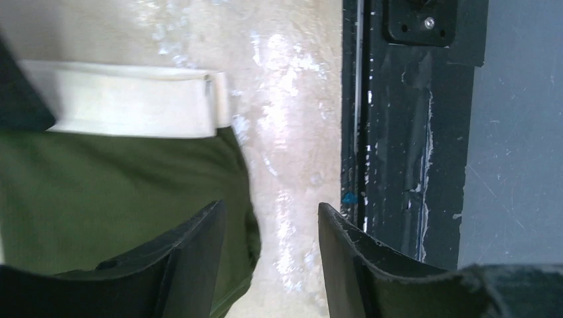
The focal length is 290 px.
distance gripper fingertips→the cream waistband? About 5.0 in.
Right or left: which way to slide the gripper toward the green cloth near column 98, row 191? Left.
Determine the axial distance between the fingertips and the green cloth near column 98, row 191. About 1.1 in.
